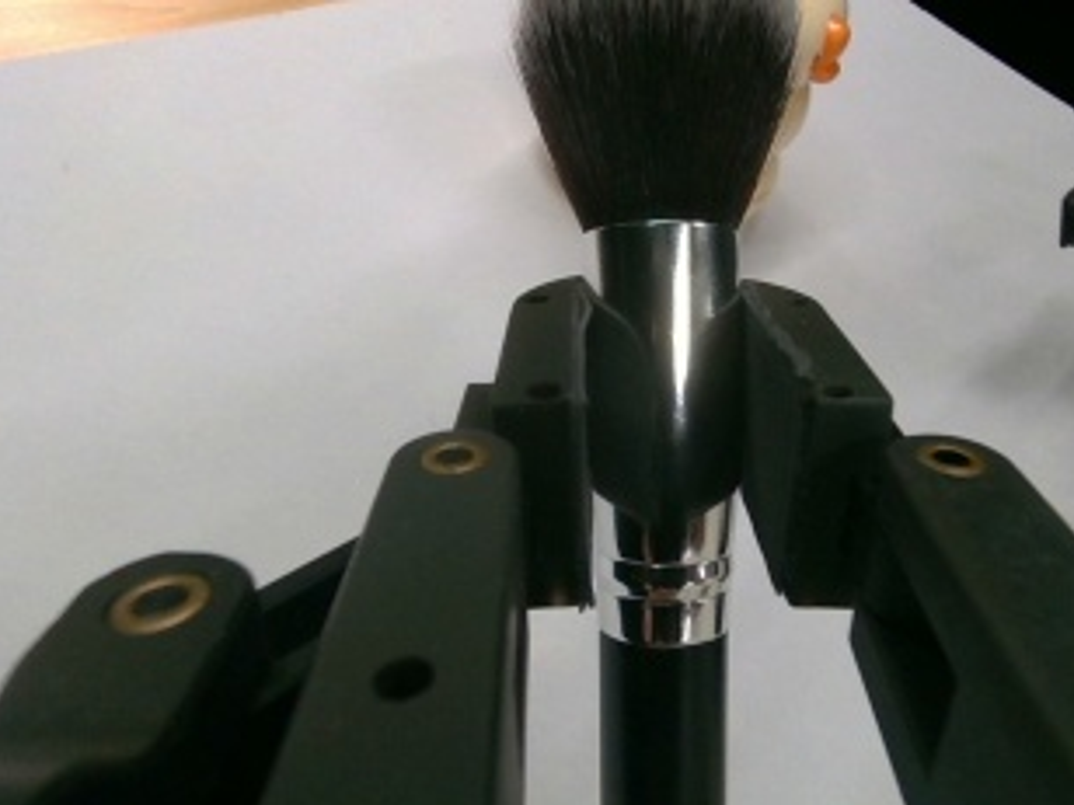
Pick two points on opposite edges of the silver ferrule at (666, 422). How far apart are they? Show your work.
Real size ≈ 5.7 cm
Edges: (664, 646), (668, 221)
Size in the image = sqrt((668 - 664)^2 + (646 - 221)^2) = 425 px
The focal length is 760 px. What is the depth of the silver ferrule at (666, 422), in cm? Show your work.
Depth = focal length * real size / size in the image = 760 * 5.7 / 425 = 10.2 cm
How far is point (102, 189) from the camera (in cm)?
26.7
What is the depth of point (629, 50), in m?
0.10
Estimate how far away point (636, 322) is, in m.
0.10
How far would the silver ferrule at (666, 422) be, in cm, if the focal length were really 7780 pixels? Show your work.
Depth = focal length * real size / size in the image = 7780 * 5.7 / 425 = 104.3 cm
